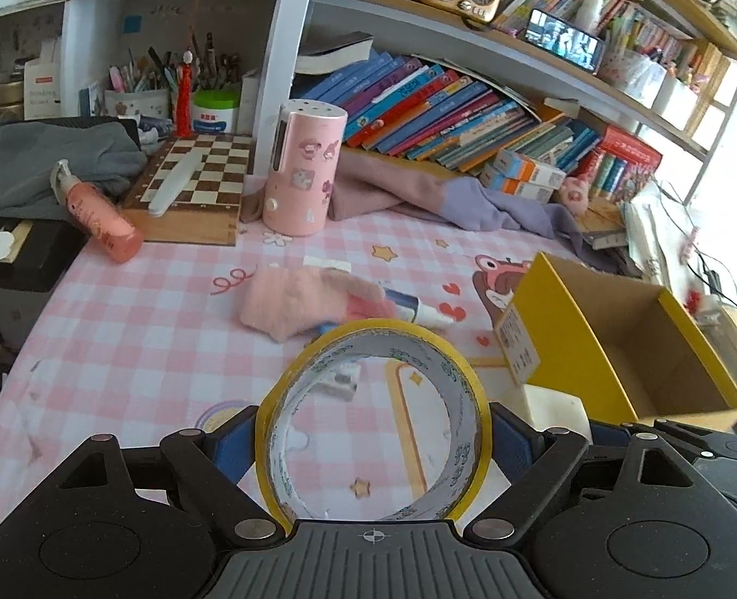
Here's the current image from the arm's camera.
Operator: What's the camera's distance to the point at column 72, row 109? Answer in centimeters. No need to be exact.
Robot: About 55 centimeters from the camera.
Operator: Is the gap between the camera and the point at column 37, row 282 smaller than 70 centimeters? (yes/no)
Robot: Yes
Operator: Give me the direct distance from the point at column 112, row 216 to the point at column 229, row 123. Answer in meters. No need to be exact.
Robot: I get 0.33 meters.
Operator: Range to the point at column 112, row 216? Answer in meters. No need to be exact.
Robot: 0.37 meters from the camera.
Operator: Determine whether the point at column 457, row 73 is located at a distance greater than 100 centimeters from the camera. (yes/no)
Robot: No
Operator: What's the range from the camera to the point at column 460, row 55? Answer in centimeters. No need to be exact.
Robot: Roughly 72 centimeters.
